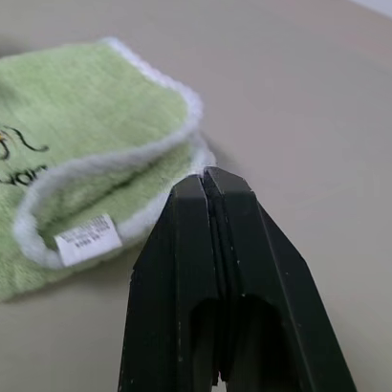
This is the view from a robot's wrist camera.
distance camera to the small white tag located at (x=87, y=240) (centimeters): 15.7
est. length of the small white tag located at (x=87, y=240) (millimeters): 25
